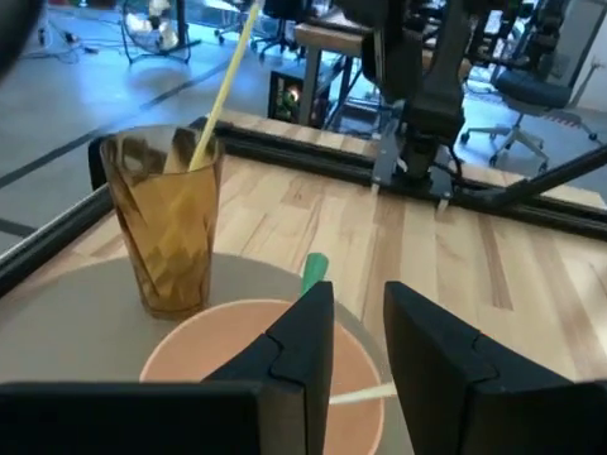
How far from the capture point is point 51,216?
179.7cm

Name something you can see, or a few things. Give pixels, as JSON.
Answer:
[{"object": "thin yellow stick", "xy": [230, 73]}]

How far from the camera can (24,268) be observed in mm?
401

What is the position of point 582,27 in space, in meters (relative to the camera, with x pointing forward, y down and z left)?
(2.788, -1.421, -1.977)

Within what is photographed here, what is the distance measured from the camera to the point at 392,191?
62.8 centimetres

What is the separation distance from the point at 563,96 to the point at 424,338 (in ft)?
11.01

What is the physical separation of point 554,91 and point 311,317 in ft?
11.13

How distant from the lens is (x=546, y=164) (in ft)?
9.93

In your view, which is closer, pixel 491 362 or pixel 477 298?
pixel 491 362

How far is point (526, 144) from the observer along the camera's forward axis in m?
3.11

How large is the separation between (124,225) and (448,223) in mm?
435

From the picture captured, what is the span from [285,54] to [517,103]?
231.5cm

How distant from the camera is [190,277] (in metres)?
0.36

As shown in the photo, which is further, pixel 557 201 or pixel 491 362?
pixel 557 201

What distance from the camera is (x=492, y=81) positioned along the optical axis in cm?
286.5

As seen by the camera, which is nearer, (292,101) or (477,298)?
(477,298)

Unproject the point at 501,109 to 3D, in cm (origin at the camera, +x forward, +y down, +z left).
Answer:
(349.9, -103.7, -173.7)

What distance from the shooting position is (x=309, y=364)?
2.48 inches
